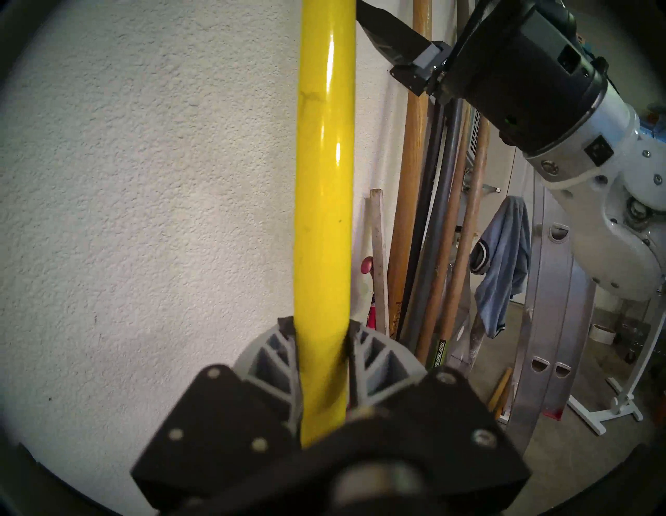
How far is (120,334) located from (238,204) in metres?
0.161

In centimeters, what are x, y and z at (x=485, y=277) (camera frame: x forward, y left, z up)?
(99.3, -63.5, -8.7)

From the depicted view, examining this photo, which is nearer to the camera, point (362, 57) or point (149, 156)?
point (149, 156)

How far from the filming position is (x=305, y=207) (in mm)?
107

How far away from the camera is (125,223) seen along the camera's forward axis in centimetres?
17.6

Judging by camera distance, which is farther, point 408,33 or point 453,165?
point 453,165

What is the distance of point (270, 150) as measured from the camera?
26.9cm

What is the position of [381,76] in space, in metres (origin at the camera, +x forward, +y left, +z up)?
(0.398, -0.086, 0.307)

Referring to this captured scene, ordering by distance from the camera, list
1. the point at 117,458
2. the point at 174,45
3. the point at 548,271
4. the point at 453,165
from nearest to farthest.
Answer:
the point at 174,45, the point at 117,458, the point at 548,271, the point at 453,165

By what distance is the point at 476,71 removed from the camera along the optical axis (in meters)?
0.118

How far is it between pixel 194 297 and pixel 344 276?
0.633 feet

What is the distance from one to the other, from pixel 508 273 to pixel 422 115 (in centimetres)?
84.1

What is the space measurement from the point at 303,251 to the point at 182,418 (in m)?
0.073

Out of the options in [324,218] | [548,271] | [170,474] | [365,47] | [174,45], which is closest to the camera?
[170,474]

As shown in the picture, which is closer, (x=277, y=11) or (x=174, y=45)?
(x=174, y=45)

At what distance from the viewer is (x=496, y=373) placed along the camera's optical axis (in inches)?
46.83

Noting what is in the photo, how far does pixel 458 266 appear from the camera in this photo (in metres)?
0.635

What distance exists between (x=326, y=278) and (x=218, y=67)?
22.0 centimetres

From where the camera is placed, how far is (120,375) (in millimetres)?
192

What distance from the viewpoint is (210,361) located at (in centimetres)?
27.4

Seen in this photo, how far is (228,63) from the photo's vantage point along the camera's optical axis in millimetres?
203

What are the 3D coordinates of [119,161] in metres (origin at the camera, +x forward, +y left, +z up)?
(0.161, 0.155, 0.070)

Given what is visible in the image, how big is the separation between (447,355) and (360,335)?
2.263 ft
